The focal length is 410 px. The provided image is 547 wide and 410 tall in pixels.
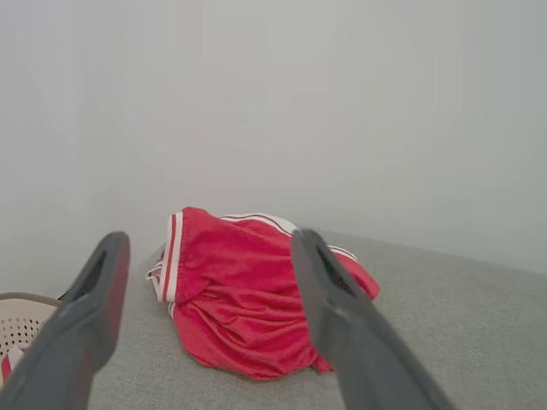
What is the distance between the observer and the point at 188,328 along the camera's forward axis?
13.46 inches

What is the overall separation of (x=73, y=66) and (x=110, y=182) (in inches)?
9.50

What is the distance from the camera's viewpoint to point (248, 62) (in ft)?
2.157

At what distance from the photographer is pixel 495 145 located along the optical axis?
64.0 cm

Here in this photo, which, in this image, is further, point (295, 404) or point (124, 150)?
point (124, 150)

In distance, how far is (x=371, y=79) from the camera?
63.5cm

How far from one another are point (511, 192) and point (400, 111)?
0.206 m

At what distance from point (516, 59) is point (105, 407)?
64.7 centimetres

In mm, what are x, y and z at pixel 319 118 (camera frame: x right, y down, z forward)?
(74, -142, 672)

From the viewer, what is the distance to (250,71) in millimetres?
662

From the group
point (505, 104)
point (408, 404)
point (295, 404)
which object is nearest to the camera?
point (408, 404)

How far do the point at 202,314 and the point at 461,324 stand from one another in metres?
0.225

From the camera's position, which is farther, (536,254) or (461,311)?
(536,254)

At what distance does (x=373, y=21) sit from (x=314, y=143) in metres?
0.203

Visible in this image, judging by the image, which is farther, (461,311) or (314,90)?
(314,90)

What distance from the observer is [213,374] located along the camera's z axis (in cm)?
31.7

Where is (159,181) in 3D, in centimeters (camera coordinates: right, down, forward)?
(-22.5, -4.6, 78.0)

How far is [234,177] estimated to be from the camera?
74.4cm

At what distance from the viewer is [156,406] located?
29.0 cm

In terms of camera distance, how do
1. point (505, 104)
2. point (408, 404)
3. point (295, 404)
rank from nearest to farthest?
point (408, 404)
point (295, 404)
point (505, 104)

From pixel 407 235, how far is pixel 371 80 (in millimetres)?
264

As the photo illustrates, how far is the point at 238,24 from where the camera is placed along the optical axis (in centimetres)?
63.7

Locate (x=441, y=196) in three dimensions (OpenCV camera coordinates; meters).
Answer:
(0.262, -0.015, 0.685)
